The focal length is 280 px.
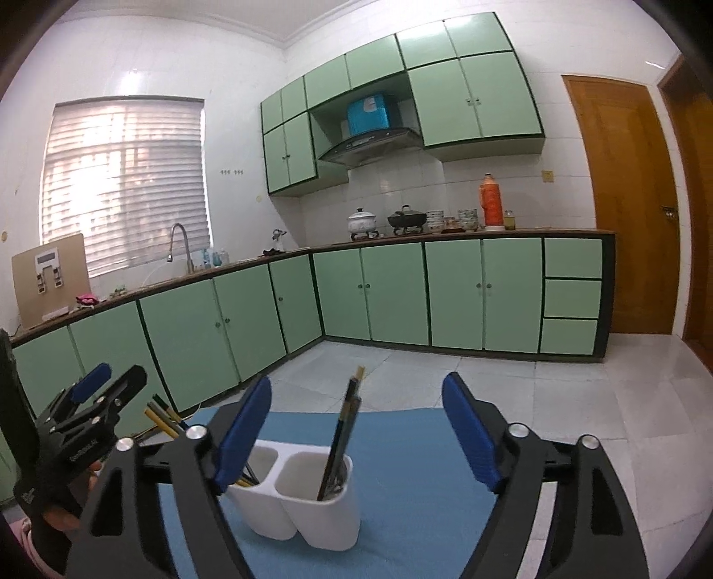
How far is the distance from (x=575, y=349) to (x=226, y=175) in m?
2.931

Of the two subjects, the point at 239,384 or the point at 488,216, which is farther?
the point at 239,384

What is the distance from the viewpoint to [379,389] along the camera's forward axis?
1.503 meters

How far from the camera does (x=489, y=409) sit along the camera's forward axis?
0.306 ft

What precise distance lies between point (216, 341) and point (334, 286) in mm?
999

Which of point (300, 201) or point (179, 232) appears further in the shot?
point (300, 201)

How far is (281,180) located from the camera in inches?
90.07

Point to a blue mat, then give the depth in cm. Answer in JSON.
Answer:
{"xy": [401, 481], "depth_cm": 33.2}

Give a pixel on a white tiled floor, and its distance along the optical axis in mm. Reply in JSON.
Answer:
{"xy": [423, 382], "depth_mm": 1494}

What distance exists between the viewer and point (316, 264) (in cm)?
217.7

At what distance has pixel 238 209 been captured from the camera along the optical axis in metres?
2.161

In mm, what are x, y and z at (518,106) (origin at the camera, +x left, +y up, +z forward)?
(-968, 1178, 1100)

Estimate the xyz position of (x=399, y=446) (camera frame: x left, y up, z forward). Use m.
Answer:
(-0.071, -0.235, 0.405)

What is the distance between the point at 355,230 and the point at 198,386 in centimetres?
159.2

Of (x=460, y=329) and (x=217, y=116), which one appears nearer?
(x=460, y=329)

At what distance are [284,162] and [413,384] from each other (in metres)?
2.119

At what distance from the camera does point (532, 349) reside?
1.414 metres

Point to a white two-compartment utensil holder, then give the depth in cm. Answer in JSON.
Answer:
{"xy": [307, 503], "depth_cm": 19.5}

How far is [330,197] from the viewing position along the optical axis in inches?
101.73

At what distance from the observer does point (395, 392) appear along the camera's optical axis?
1451 millimetres
